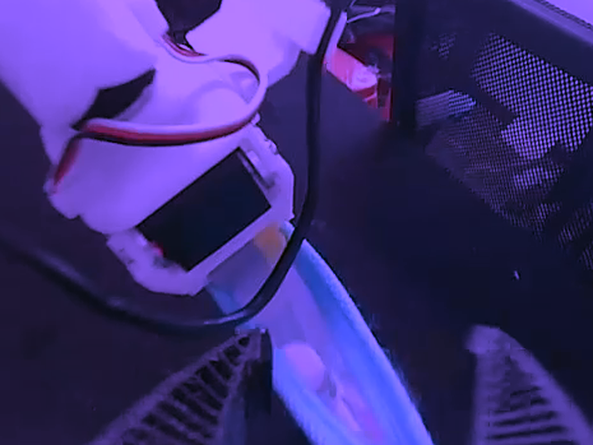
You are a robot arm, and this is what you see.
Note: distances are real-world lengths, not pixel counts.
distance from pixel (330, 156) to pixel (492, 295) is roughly 201 millimetres
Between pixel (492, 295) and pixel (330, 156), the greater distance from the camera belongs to pixel (330, 156).
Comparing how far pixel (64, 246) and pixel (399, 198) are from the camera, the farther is pixel (399, 198).
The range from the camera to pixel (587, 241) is 518 millimetres.
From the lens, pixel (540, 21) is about 469 millimetres away.
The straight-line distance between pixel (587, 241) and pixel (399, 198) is 175 millimetres.
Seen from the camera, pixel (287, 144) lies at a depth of 561 millimetres.
